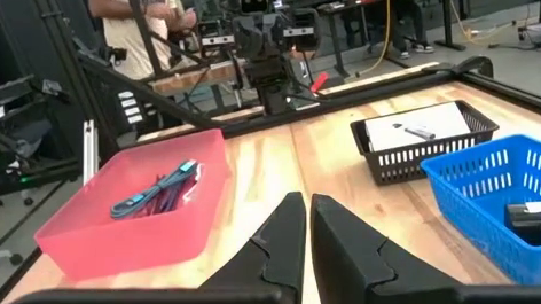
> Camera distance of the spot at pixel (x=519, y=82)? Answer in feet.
9.6 feet.
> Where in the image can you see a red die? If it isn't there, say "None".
None
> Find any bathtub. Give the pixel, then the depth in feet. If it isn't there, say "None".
None
